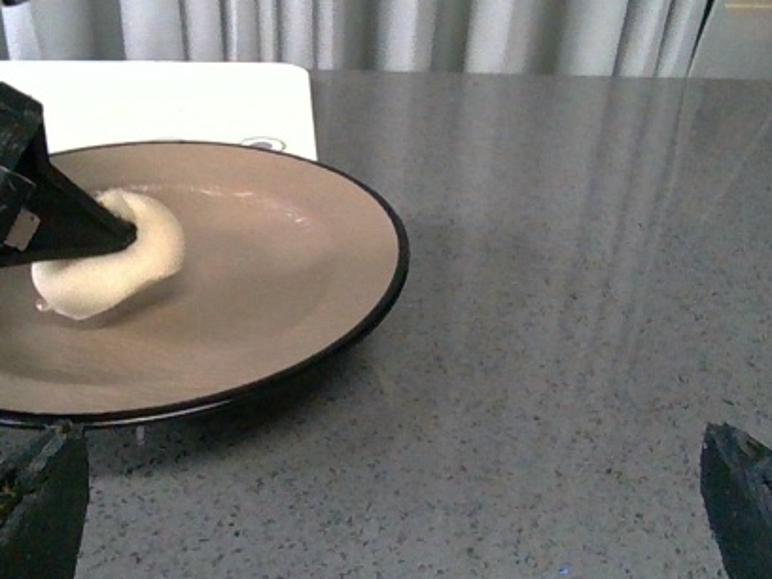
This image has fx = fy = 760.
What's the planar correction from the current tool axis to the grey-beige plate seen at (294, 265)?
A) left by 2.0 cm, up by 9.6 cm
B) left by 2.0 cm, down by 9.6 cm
B
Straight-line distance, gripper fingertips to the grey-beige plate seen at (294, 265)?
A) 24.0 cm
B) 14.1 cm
A
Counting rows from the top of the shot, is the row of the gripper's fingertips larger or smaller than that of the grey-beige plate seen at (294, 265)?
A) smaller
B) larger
B
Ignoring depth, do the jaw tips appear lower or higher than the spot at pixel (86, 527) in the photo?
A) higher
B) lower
A
